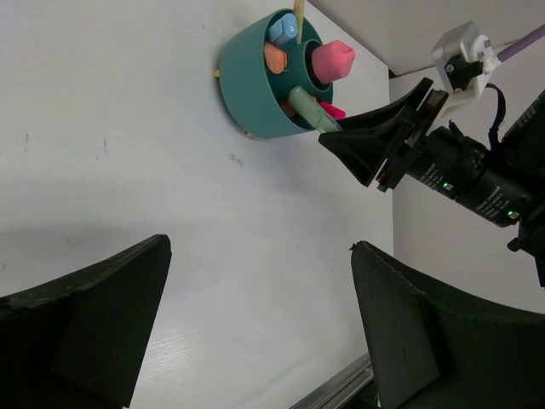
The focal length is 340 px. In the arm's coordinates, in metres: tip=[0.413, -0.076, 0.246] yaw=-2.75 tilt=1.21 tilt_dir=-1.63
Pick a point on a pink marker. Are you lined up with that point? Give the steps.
Pink marker: at (334, 57)
Where the gripper would land if it went straight down: (72, 243)
Offset right in the image ≈ 0.195 m
Offset up in the image ≈ 0.208 m
Image right, in the arm's axes = (cos(yaw), sin(yaw)) = (cos(-2.75), sin(-2.75)) = (-0.924, -0.382)
Image up, in the arm's axes = (-sin(yaw), cos(yaw)) = (0.382, -0.924)
Move = offset right · image right + offset up · image up = 0.195 · (-0.924, -0.382) + 0.208 · (0.382, -0.924) = (-0.101, -0.267) m
New position = tip + move = (0.413, -0.076) + (-0.101, -0.267) = (0.312, -0.343) m
Length of the move = √((-0.101)² + (-0.267)²) = 0.285 m
Lined up (within 0.02 m)? 0.285 ≥ 0.02, so no
